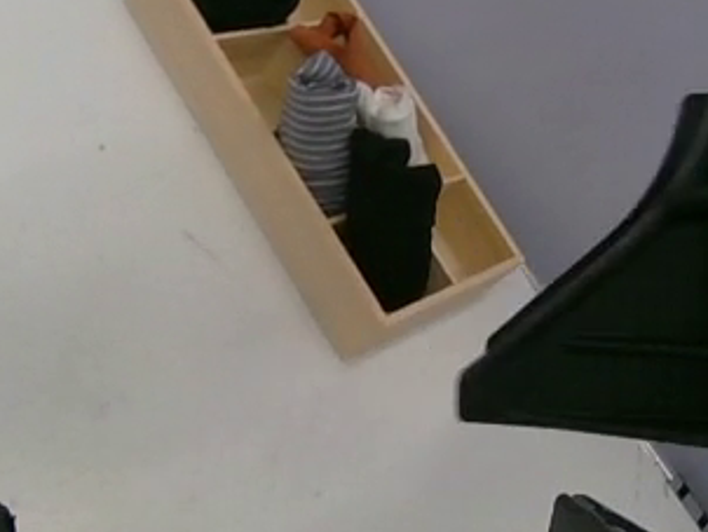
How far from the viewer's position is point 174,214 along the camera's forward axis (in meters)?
0.606

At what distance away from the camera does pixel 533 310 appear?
0.939ft

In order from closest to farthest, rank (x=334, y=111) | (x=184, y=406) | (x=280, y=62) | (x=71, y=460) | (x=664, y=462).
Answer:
(x=71, y=460)
(x=184, y=406)
(x=334, y=111)
(x=280, y=62)
(x=664, y=462)

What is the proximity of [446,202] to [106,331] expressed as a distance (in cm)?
28.5

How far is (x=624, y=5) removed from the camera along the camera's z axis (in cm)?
70.4

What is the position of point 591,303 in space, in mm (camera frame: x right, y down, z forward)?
(71, 11, 273)

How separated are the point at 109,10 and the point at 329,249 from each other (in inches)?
9.59

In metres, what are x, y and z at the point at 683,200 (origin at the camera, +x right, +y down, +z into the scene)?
(0.092, -0.018, 0.260)

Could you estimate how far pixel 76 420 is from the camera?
49.7 centimetres

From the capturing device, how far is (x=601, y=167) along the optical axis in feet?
2.481

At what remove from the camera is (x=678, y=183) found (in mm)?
262

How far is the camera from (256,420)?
560 mm

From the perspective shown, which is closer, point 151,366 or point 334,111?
point 151,366

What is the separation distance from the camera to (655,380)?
0.267m

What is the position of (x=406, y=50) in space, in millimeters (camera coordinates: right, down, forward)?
(47, -192, 845)

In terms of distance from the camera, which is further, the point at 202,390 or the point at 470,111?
the point at 470,111

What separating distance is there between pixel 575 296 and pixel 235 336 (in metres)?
0.341

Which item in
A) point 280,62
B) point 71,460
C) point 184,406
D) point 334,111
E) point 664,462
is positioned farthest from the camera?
point 664,462

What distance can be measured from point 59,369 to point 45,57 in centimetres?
22.6

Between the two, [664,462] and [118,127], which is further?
[664,462]

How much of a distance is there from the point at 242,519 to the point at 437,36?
0.477 m

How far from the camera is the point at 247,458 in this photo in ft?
1.782

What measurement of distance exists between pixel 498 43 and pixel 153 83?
296 mm
